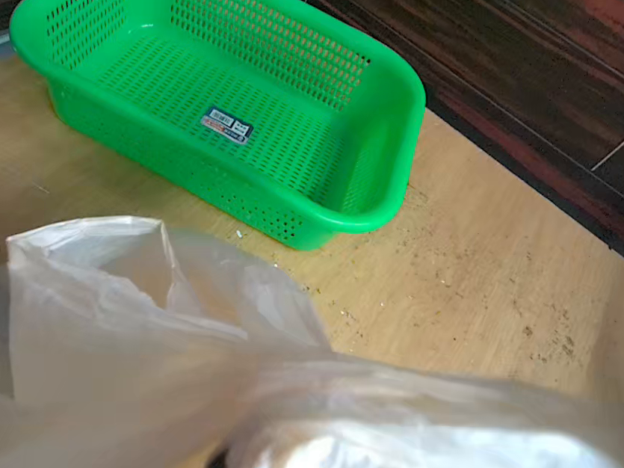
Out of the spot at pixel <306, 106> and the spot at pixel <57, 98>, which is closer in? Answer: spot at pixel <57, 98>
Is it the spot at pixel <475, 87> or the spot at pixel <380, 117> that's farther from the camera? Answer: spot at pixel <475, 87>
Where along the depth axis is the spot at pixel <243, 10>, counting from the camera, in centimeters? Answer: 55.3
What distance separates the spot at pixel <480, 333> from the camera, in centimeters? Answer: 53.5
